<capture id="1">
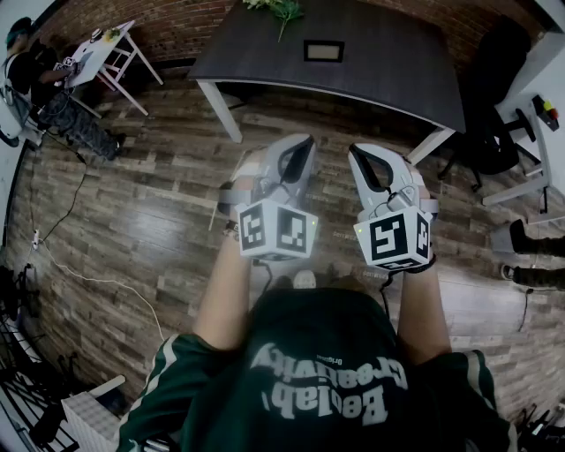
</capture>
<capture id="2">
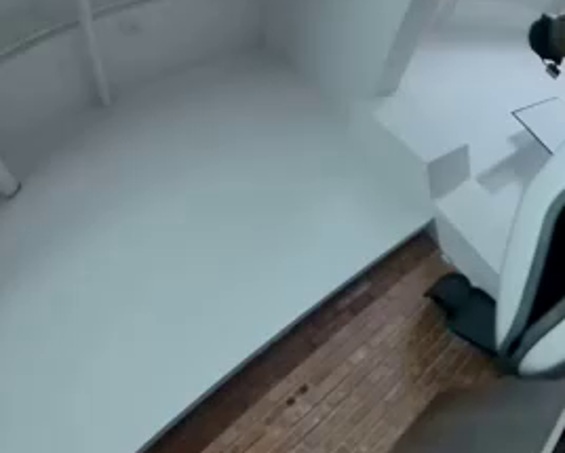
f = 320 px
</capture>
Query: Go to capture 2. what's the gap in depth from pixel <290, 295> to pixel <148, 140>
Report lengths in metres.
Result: 0.45
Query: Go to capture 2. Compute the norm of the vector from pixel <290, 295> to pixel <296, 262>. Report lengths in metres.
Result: 0.16
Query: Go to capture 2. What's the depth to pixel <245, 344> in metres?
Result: 1.17
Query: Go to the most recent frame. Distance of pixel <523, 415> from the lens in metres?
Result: 0.51
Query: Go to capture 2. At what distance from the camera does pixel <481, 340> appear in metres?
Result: 0.98
